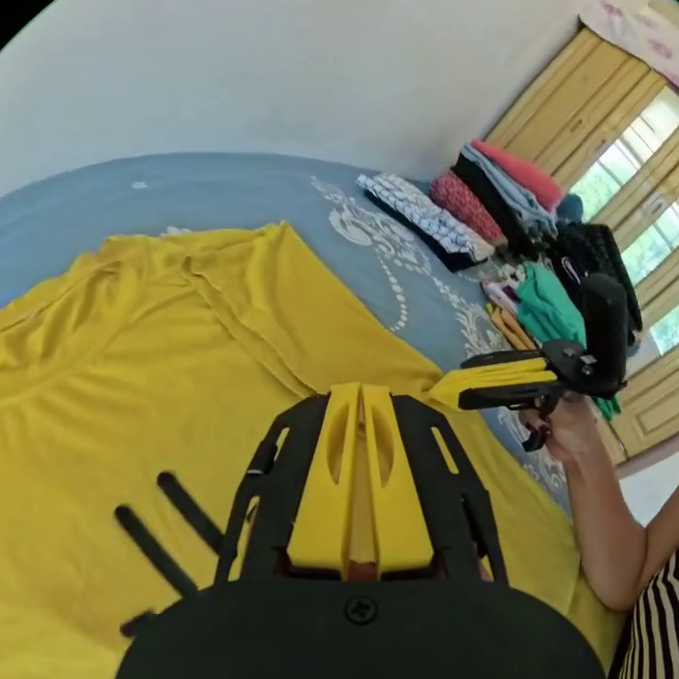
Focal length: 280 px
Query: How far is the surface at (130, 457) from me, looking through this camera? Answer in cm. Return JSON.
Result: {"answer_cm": 19.3}
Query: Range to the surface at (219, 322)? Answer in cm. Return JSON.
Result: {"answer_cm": 31.4}
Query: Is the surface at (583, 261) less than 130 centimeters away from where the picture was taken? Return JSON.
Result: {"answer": true}
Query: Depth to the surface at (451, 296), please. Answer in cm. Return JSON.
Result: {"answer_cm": 62.0}
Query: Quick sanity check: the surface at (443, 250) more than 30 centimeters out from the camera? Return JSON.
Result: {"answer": true}
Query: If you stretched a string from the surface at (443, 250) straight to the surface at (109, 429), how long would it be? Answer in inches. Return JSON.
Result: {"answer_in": 30.4}
